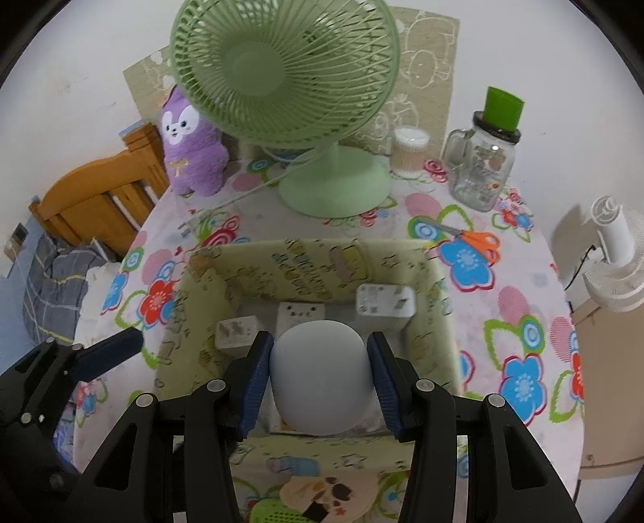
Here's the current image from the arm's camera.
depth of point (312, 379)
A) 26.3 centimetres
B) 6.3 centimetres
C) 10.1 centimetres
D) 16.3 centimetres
C

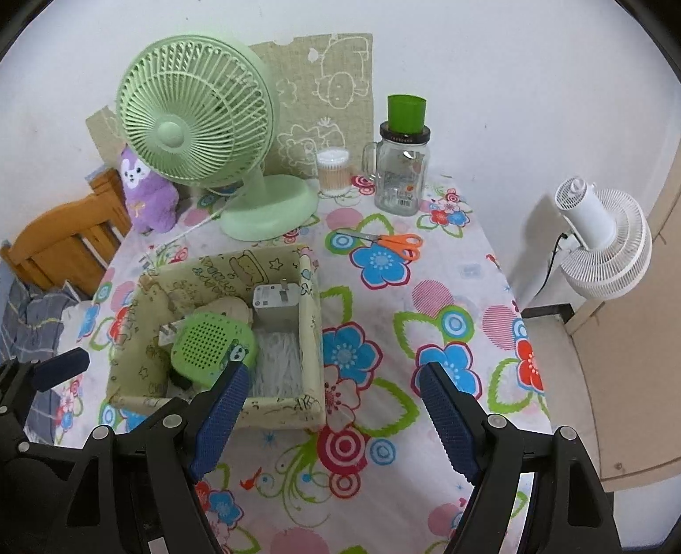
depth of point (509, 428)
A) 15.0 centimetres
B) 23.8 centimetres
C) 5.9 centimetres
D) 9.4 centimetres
C

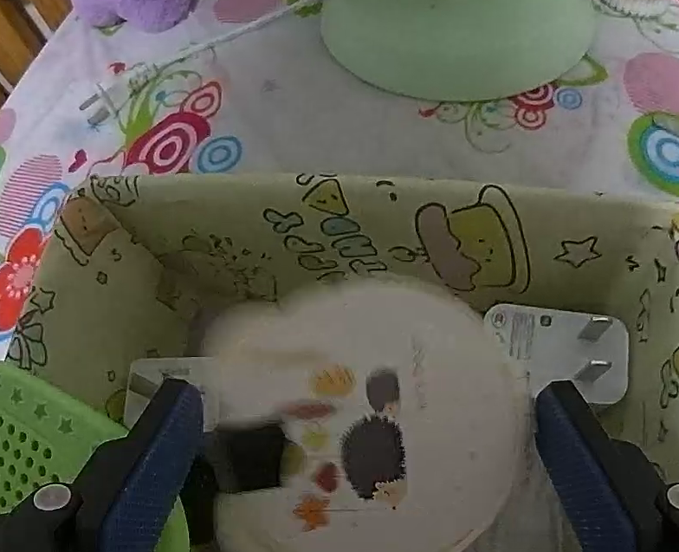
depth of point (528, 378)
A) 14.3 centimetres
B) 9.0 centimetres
A

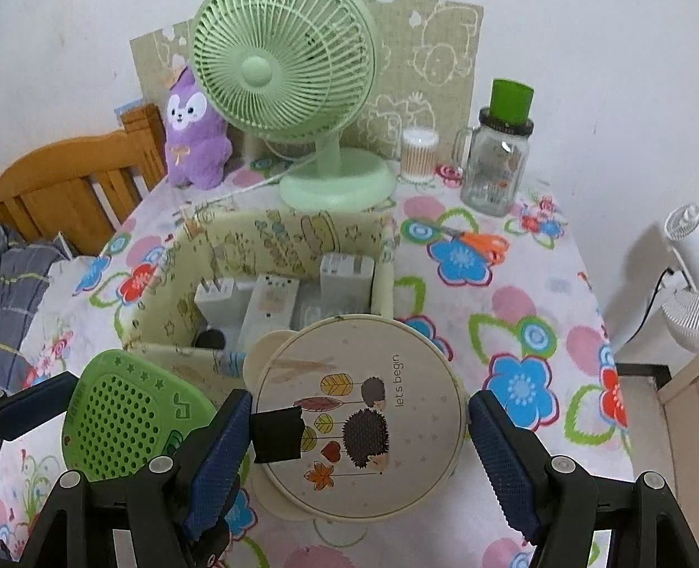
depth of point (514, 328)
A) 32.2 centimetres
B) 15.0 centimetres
A

